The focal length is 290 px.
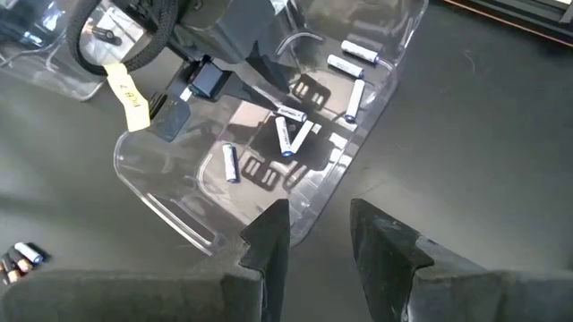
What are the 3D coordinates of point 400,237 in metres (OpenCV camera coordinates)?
(0.029, 0.019, 0.073)

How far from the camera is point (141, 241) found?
340 mm

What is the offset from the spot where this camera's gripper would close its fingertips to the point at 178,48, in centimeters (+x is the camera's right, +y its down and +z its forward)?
(-9.5, -10.6, 11.3)

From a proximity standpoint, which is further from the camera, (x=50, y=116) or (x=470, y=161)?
(x=50, y=116)

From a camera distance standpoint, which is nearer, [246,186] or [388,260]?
[388,260]

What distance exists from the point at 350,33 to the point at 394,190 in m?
0.188

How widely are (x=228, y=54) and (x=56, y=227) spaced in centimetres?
36.1

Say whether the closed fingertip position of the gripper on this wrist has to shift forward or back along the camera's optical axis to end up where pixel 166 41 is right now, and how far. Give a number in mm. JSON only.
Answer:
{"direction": "forward", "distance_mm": 85}

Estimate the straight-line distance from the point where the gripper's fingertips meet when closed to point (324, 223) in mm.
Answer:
184

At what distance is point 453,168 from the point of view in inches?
10.52

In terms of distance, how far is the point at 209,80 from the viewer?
9.16 inches

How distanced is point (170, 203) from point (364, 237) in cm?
19.8

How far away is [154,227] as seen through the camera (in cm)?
34.0

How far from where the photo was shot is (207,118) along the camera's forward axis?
0.360m

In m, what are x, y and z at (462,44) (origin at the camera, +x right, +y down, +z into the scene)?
(0.180, -0.122, 0.296)

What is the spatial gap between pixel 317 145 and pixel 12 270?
1.384 feet

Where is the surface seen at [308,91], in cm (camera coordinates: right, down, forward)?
(2.3, -8.1, 33.0)

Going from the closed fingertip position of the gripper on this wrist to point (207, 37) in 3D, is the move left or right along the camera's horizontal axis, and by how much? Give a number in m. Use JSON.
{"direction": "left", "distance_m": 0.063}

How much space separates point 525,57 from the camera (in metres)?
0.275

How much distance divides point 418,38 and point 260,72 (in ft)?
0.581

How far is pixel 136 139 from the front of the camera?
255 mm

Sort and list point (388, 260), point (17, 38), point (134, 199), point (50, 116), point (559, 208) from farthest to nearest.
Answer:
1. point (17, 38)
2. point (50, 116)
3. point (134, 199)
4. point (559, 208)
5. point (388, 260)

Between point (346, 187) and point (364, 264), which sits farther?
point (346, 187)

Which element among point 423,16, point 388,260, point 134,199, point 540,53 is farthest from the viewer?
point 134,199

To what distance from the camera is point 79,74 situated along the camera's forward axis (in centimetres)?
45.3

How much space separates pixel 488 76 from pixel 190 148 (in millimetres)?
332

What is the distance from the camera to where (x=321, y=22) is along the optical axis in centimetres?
35.0
